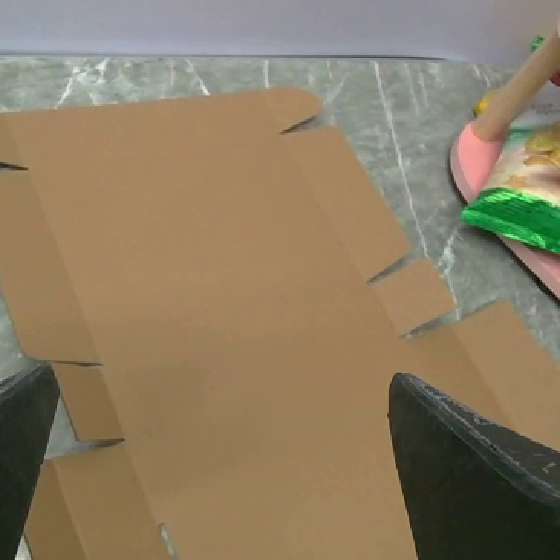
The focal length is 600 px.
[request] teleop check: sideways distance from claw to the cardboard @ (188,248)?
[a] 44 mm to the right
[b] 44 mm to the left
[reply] [b]
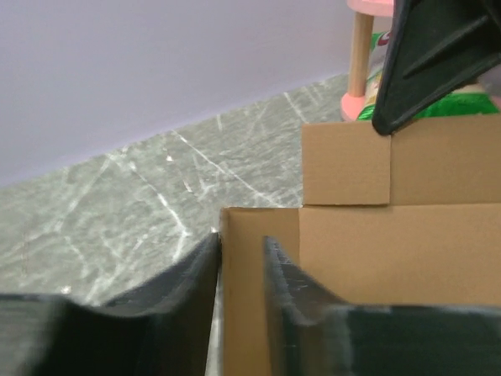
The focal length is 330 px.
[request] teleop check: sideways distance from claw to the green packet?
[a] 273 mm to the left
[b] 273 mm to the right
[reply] [b]
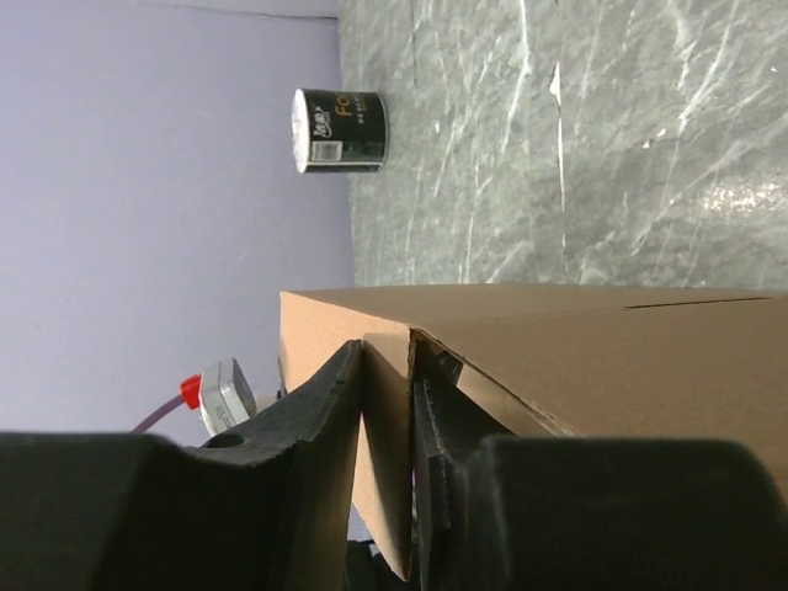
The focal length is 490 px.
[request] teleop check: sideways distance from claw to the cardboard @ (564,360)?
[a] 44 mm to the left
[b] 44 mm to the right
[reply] [b]
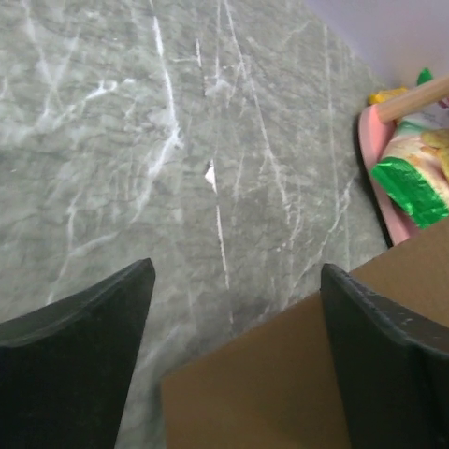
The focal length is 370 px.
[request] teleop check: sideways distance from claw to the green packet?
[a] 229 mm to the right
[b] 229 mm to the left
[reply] [a]
